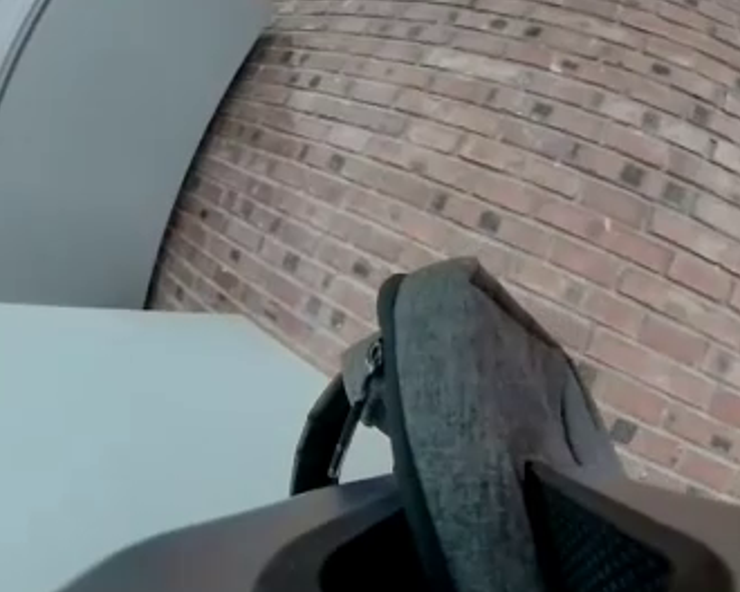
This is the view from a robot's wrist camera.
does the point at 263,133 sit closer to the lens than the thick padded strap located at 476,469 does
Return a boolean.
false
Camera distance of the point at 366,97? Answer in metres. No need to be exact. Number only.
0.71
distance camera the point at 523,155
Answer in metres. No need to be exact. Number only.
0.53
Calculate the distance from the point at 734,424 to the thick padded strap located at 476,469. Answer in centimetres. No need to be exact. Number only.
62
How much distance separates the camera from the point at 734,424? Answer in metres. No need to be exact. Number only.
0.32
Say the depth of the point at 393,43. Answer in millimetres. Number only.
688
